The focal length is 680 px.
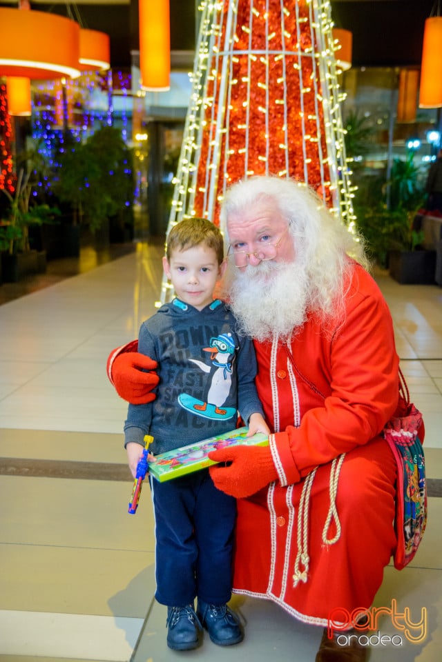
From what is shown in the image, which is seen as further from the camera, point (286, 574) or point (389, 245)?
point (389, 245)

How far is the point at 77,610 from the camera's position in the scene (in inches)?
81.4

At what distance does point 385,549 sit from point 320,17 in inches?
111

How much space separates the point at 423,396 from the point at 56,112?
1167 cm

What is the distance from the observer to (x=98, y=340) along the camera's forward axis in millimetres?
5523

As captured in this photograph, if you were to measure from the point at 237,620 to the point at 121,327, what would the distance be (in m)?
4.23

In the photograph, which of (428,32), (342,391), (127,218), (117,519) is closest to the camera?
(342,391)

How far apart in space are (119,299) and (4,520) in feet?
16.1

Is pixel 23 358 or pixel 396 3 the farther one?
pixel 396 3

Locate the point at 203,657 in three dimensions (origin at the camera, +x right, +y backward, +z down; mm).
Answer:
(-48, -1844, 886)

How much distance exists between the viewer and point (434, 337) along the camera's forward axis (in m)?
5.71

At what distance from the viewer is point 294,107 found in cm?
355

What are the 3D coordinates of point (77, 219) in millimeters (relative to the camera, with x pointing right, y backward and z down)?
(-2805, -13320, -2183)

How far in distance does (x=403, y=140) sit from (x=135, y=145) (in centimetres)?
567

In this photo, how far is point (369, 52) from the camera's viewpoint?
11.5 metres

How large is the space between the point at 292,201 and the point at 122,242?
12.9 metres

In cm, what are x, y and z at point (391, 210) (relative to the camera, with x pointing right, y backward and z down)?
(262, -1045, -185)

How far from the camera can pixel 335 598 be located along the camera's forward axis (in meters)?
1.73

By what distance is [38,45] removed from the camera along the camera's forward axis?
18.6 ft

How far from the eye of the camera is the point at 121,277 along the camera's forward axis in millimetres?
9078

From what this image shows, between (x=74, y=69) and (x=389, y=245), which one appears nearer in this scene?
(x=74, y=69)

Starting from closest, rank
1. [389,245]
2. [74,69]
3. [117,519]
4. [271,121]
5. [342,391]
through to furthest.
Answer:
[342,391] < [117,519] < [271,121] < [74,69] < [389,245]

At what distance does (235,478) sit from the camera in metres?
1.75
